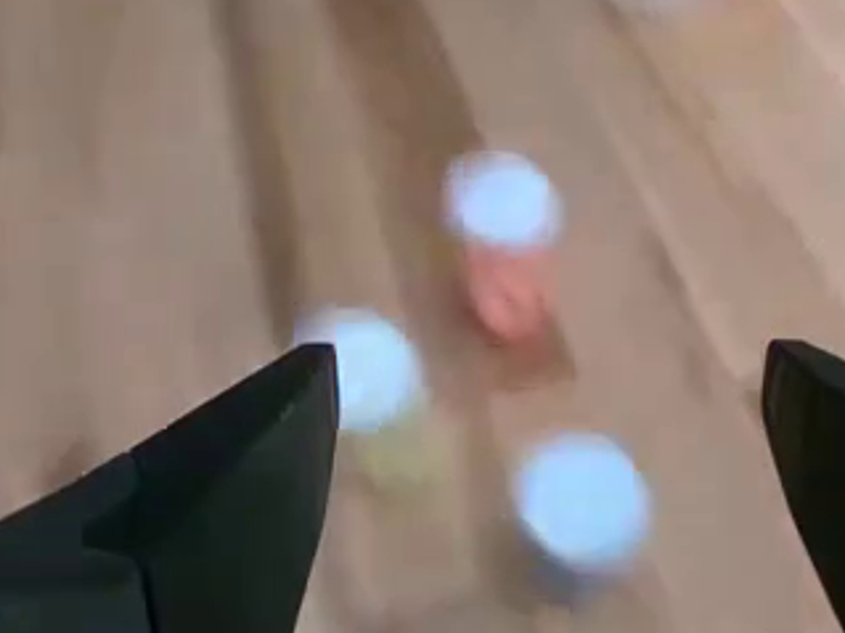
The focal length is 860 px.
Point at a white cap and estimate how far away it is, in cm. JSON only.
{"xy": [584, 501], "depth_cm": 17.7}
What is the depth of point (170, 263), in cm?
28.5
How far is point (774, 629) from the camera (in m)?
0.216
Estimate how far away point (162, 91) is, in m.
0.328
